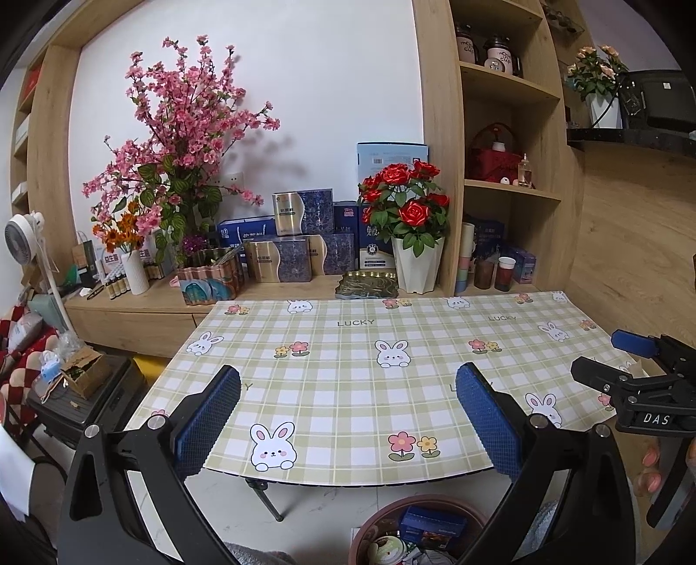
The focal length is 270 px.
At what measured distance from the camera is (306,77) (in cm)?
84.4

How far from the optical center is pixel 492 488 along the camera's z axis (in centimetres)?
59.6

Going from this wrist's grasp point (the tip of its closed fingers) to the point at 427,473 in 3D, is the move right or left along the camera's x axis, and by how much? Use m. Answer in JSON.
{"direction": "right", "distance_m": 0.116}

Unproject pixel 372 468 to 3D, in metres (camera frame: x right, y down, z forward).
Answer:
(0.038, 0.257, 0.320)

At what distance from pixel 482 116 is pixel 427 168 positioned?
53.4 centimetres

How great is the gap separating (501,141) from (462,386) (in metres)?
1.14

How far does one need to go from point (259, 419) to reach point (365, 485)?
0.21 m

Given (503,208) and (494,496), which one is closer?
(494,496)

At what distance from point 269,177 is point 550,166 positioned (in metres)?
1.12

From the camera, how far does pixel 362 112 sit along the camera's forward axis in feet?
2.99

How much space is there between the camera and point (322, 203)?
0.91 m

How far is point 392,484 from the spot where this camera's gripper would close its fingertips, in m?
0.29

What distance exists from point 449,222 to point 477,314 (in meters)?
0.30

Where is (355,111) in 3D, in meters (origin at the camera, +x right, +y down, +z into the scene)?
(0.037, -0.718, 0.909)

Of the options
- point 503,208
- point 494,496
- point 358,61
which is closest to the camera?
point 494,496

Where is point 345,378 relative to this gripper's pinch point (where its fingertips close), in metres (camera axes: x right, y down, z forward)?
(-0.001, 0.139, 0.369)

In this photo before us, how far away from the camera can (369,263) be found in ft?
3.52

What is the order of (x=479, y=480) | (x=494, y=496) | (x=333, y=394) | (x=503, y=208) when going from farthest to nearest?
(x=503, y=208)
(x=479, y=480)
(x=494, y=496)
(x=333, y=394)

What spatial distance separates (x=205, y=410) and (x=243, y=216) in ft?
3.82

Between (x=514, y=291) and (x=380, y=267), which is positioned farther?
(x=380, y=267)

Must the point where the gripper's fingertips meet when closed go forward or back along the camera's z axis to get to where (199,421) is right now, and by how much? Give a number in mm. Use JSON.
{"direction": "back", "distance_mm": 59}

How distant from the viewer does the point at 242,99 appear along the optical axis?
0.88 meters

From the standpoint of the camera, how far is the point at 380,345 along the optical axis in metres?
0.59

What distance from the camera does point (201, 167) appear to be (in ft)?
2.89

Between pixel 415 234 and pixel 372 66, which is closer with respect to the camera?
pixel 415 234

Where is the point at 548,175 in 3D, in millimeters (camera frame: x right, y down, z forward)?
(744, -415, 708)

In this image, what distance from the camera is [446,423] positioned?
0.38m
